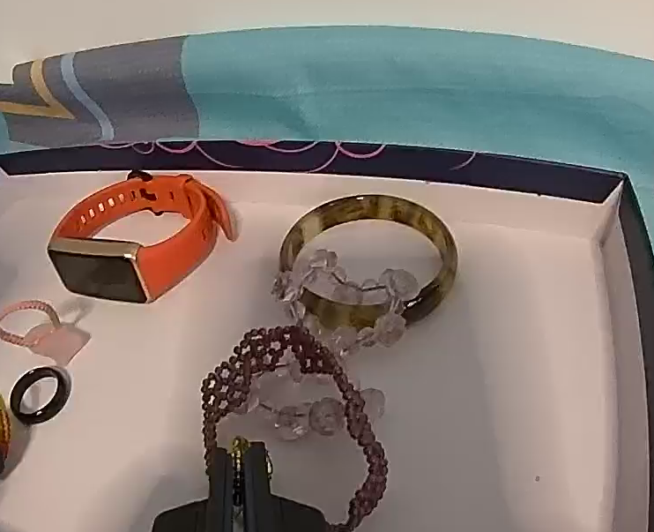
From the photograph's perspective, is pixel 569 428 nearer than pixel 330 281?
Yes

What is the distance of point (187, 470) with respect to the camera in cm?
14.1

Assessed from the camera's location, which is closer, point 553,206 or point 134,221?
point 553,206

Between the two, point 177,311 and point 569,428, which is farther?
point 177,311

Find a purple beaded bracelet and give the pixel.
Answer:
[292, 400]

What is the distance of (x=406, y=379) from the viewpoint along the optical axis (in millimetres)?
156

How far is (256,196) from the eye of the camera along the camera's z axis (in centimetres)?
21.9

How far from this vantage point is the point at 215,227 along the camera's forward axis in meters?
0.207

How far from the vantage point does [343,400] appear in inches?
5.37

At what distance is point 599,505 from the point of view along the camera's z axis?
0.121 meters

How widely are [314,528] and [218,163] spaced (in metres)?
0.162

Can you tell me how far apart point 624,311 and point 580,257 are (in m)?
0.035

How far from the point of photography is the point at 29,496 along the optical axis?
13.5 centimetres

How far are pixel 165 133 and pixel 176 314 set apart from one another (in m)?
0.168

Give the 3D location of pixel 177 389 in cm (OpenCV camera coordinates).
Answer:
(-4.6, 3.8, 16.1)

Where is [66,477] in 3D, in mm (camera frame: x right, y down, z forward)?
(-78, 63, 140)

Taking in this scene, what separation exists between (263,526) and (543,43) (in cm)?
24.2

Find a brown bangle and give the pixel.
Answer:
[371,259]

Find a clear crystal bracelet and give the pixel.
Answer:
(345, 295)

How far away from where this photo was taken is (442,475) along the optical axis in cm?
13.4
